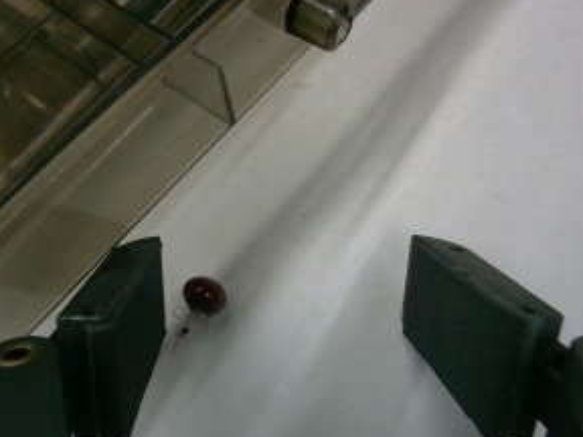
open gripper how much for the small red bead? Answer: The small red bead: about 0.4 inches.
